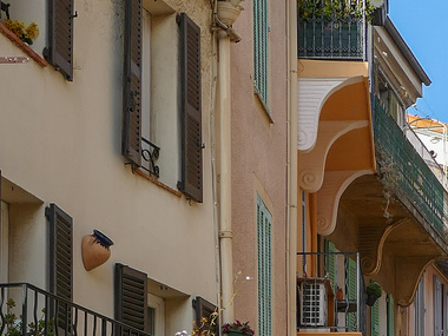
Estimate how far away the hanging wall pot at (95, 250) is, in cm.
1161.7
